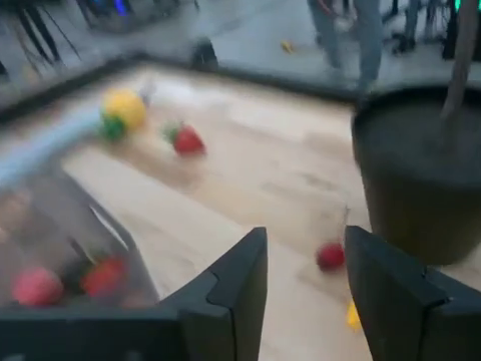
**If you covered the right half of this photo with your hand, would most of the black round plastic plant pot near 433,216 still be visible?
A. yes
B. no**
B

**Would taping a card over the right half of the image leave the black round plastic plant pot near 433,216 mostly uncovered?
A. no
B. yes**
A

